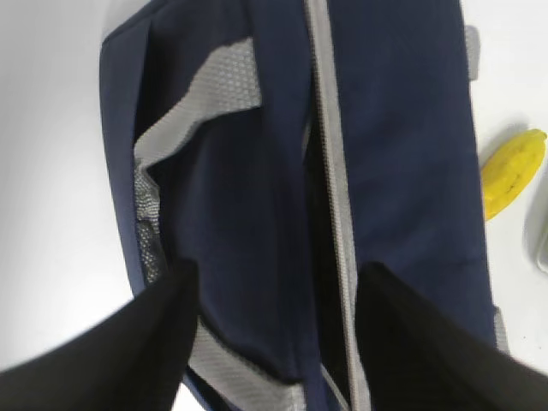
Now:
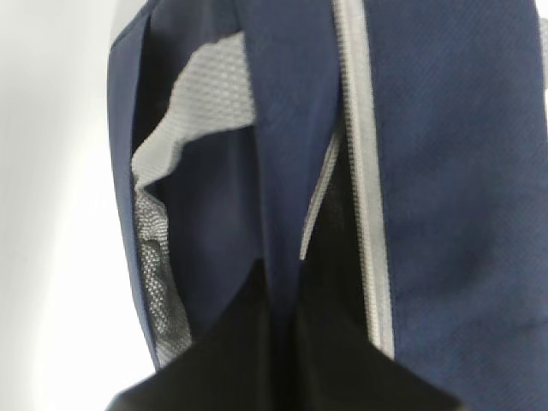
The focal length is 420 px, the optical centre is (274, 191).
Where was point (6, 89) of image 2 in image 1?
[16, 62]
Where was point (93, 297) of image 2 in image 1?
[88, 262]
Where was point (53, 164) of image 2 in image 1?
[57, 136]
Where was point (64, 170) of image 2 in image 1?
[67, 142]
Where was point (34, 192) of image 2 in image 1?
[37, 160]
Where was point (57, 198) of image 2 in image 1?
[59, 167]
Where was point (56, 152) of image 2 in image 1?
[60, 125]
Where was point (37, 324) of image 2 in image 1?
[33, 285]
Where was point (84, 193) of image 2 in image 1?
[84, 165]
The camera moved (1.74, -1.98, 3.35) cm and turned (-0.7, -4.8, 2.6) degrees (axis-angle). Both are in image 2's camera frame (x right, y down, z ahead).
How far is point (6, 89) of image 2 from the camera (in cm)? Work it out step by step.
Match in image 1: (16, 62)
Lens distortion: small
Without the rotation = (16, 62) rotated by (0.7, 4.8, -2.6) degrees = (56, 73)
Shift in x = 56 − 6 = 50 px
Pixels from centre = 56 − 274 = -218 px
Depth = (focal length × move right − pixels from centre × move ahead) ÷ shift = (420 × 1.74 − (-218) × 3.35) ÷ 50 = (730.8 − (-730.3)) ÷ 50 = 1461.1 ÷ 50 = 29.2 cm
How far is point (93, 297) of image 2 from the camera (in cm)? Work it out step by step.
Match in image 1: (88, 262)
Lens distortion: small
Without the rotation = (88, 262) rotated by (0.7, 4.8, -2.6) degrees = (132, 262)
Shift in x = 132 − 93 = 39 px
Pixels from centre = 132 − 274 = -142 px
Depth = (focal length × move right − pixels from centre × move ahead) ÷ shift = (420 × 1.74 − (-142) × 3.35) ÷ 39 = (730.8 − (-475.7)) ÷ 39 = 1206.5 ÷ 39 = 30.9 cm
